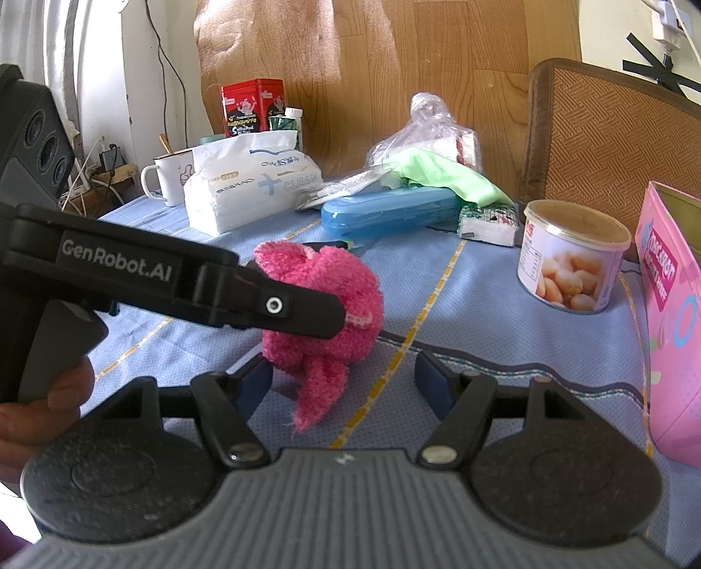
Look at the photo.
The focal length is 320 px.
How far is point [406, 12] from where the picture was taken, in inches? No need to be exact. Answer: 13
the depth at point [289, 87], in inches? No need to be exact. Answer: 20
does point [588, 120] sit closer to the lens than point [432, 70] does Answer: Yep.
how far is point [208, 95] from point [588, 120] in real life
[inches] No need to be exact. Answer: 27
